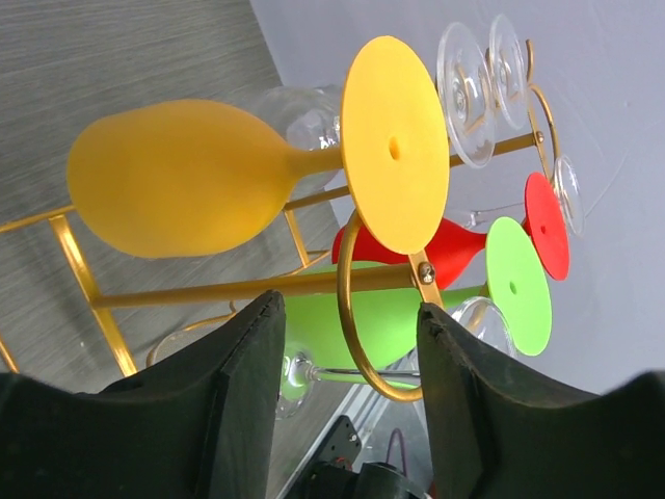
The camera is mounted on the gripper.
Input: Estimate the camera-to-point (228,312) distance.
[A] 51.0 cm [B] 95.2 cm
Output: A
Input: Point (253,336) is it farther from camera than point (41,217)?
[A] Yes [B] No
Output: B
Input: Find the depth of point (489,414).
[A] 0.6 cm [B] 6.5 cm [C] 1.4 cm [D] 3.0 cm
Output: B
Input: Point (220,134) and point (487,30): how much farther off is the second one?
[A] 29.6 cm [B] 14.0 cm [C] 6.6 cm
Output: A
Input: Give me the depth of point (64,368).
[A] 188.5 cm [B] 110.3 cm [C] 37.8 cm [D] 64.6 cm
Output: C
